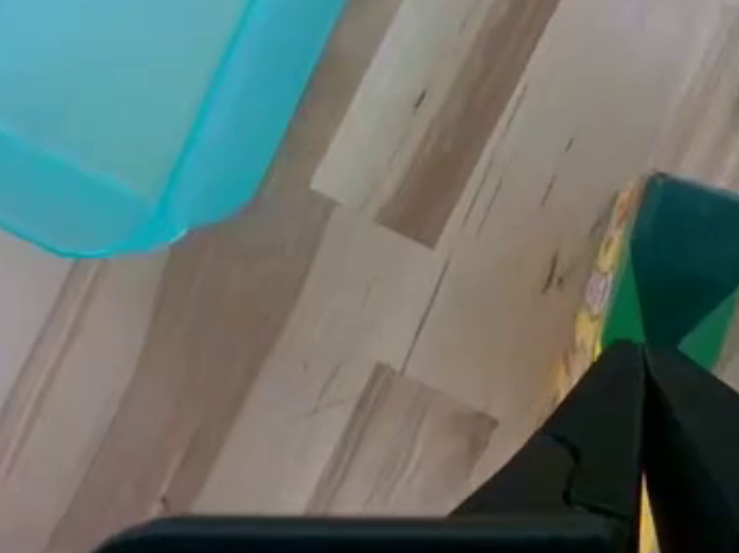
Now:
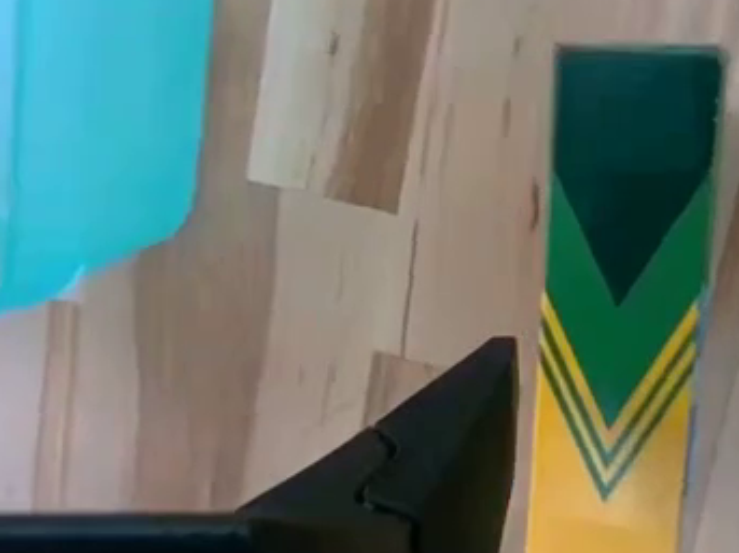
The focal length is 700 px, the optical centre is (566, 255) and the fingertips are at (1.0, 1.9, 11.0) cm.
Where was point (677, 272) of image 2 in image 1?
[699, 353]
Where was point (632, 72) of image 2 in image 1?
[704, 204]
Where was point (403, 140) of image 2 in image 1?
[457, 190]
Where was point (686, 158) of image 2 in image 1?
[725, 274]
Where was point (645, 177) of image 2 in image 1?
[693, 280]
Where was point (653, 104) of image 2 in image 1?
[713, 231]
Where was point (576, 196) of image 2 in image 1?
[641, 281]
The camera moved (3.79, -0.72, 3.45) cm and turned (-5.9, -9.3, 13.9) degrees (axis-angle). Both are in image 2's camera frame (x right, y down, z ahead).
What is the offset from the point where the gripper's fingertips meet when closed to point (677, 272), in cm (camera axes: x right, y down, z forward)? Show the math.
Same point in image 1: (699, 353)
Lens distortion: small
With the camera's turn undone = (699, 353) rotated by (5.9, 9.3, -13.9) degrees = (831, 234)
Shift in x = 831 − 677 = 154 px
Pixels from centre = 831 − 566 = 265 px
Depth = (focal length × move right − pixels from centre × move ahead) ÷ shift = (700 × 3.79 − 265 × 3.45) ÷ 154 = (2653 − 914.25) ÷ 154 = 1738.75 ÷ 154 = 11.3 cm
Right of the camera = (x − centre x) × depth ÷ focal length = (677 − 566) × 11.3 ÷ 700 = 1.8 cm
Down from the camera = (y − centre y) × depth ÷ focal length = (272 − 255) × 11.3 ÷ 700 = 0.3 cm
Offset = (right, down, depth) − fingertips = (1.8, 0.3, 11.3) − (1.0, 1.9, 11.0) = (0.8, -1.6, 0.3) cm
Would the fingertips close on that exact spot? maybe
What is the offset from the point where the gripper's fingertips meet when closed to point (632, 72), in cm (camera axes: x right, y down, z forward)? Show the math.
Same point in image 1: (704, 204)
Lens distortion: small
With the camera's turn undone = (704, 204) rotated by (5.9, 9.3, -13.9) degrees = (802, 79)
Shift in x = 802 − 632 = 170 px
Pixels from centre = 802 − 566 = 236 px
Depth = (focal length × move right − pixels from centre × move ahead) ÷ shift = (700 × 3.79 − 236 × 3.45) ÷ 170 = (2653 − 814.2) ÷ 170 = 1838.8 ÷ 170 = 10.8 cm
Right of the camera = (x − centre x) × depth ÷ focal length = (632 − 566) × 10.8 ÷ 700 = 1.0 cm
Down from the camera = (y − centre y) × depth ÷ focal length = (72 − 255) × 10.8 ÷ 700 = -2.8 cm
Offset = (right, down, depth) − fingertips = (1.0, -2.8, 10.8) − (1.0, 1.9, 11.0) = (0.0, -4.7, -0.2) cm
Would the fingertips close on that exact spot? no
